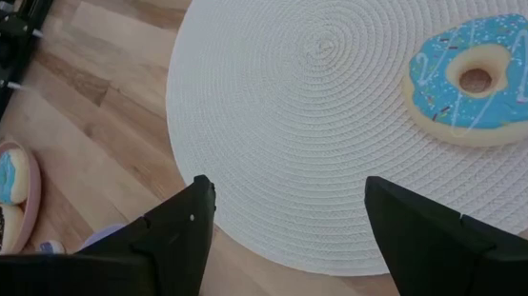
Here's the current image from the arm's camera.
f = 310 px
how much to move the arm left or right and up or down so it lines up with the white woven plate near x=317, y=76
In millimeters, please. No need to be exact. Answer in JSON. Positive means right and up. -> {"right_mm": 36, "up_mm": 8}
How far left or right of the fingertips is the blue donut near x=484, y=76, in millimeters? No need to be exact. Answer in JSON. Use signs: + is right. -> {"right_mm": 130}
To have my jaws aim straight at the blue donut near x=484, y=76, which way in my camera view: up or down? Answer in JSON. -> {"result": "up"}
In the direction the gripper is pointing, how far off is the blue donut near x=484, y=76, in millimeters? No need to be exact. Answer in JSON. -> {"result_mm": 100}
